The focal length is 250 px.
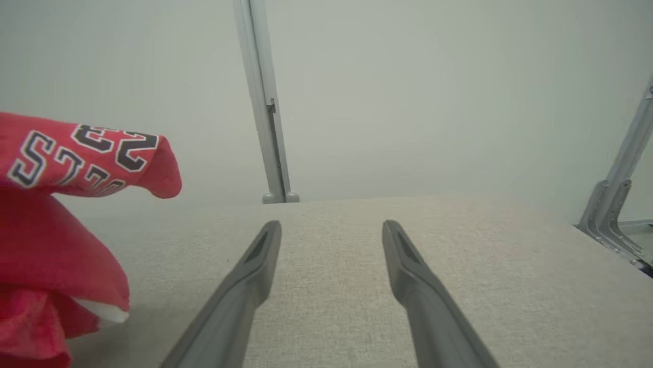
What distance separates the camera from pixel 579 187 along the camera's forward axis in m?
0.75

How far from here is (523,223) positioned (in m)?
0.34

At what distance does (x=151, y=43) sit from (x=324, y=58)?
41.7 cm

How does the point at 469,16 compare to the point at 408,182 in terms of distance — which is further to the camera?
the point at 408,182

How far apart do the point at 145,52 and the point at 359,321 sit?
0.76 m

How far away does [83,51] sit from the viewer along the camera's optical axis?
58.7 cm

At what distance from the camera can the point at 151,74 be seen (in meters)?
0.62

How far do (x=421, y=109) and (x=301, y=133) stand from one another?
322 mm

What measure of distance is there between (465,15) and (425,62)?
125mm

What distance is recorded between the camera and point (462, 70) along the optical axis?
60.8 centimetres

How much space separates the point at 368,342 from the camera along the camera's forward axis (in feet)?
0.64

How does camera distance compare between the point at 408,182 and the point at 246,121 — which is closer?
the point at 246,121

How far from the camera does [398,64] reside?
1.984ft

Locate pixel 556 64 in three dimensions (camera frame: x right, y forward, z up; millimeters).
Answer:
(575, 596, 344)

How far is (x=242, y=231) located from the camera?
1.130ft

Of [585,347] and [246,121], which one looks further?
[246,121]

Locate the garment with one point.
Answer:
(56, 245)

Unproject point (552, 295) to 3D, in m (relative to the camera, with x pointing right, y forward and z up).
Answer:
(0.212, 0.225, -0.086)
